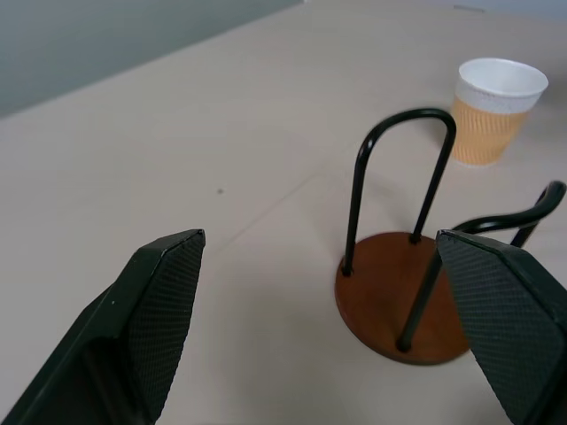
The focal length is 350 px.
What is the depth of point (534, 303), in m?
0.065
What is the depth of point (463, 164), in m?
0.352
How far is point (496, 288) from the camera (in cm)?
7.6
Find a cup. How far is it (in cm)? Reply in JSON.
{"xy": [497, 92], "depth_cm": 29.1}
